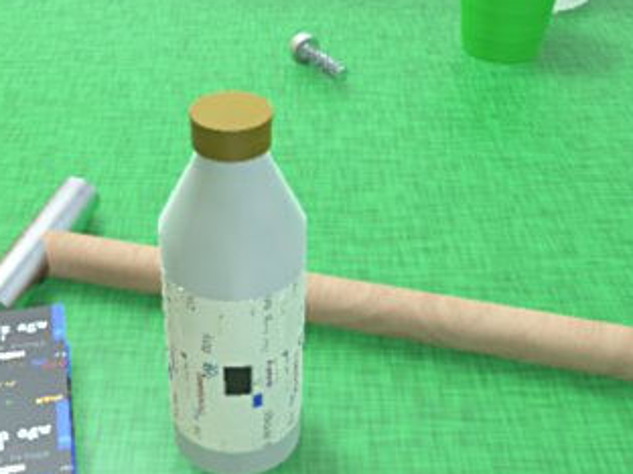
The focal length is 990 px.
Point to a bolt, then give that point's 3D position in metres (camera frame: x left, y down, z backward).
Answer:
[311,53], at (0.004, -0.137, -0.736)

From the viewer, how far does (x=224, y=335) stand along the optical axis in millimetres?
377

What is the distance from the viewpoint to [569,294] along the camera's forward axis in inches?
21.03

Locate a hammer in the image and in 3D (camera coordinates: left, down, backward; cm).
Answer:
[325, 300], at (-0.4, 3.1, -48.9)

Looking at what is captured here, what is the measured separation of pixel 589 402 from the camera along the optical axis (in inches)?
18.46

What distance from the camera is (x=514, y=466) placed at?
0.434m

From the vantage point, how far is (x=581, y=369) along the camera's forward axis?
1.560 ft

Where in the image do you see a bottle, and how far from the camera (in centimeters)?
(234, 292), 36.5 centimeters

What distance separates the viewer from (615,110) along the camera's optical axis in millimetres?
708
